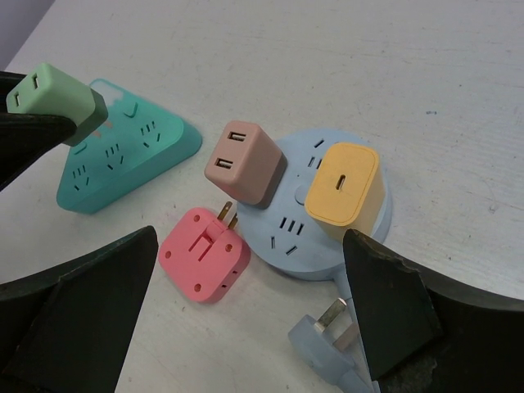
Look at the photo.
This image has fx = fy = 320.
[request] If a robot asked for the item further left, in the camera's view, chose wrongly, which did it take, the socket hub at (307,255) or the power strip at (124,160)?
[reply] The socket hub.
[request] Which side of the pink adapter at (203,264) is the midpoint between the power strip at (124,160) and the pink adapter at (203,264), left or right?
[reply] Left.
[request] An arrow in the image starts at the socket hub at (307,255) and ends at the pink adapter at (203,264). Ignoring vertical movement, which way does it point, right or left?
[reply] Left.
